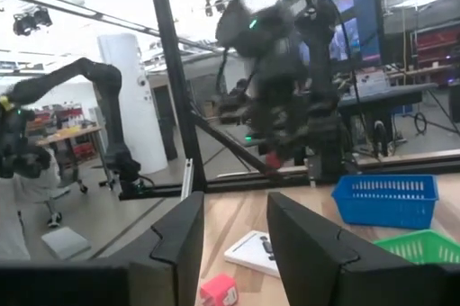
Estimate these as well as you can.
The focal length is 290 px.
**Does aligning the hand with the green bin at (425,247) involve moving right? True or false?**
true

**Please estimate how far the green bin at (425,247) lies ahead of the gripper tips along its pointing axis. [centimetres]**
roughly 16.8 centimetres

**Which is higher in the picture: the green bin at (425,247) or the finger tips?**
the finger tips

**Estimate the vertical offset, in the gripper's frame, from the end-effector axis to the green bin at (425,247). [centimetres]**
15.7 centimetres down

